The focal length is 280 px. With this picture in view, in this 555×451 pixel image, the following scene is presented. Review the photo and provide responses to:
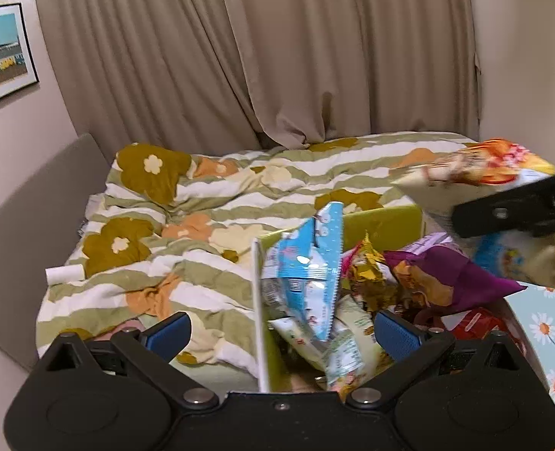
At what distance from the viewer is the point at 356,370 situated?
0.217 metres

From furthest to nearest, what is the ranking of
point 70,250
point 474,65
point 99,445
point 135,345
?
point 474,65
point 70,250
point 135,345
point 99,445

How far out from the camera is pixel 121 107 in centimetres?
118.5

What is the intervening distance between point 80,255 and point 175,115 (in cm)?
83.0

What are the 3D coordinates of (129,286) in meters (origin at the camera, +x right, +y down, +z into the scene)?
(-0.391, 0.155, 0.670)

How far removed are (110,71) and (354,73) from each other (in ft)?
3.822

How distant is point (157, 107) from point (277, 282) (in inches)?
51.46

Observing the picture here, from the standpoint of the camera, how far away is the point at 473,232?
0.380 ft

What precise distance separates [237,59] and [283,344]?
1.186 m

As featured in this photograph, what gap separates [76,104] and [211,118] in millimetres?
752

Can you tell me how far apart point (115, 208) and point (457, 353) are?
45.37 inches

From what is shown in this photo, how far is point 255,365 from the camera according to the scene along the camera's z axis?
541mm

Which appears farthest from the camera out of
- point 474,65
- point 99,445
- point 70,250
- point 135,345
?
point 474,65

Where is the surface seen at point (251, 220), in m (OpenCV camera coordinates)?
(-0.082, -0.015, 0.907)

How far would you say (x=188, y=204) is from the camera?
103.1 centimetres

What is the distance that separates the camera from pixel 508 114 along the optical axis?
961 mm

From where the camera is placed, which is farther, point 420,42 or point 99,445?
point 420,42

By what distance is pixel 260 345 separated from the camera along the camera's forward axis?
238 millimetres

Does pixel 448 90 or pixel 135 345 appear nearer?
pixel 135 345

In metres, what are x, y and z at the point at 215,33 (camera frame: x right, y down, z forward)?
(-0.273, -0.849, 1.025)

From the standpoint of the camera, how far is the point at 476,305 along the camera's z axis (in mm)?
194

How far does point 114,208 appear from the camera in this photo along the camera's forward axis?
99.3 centimetres
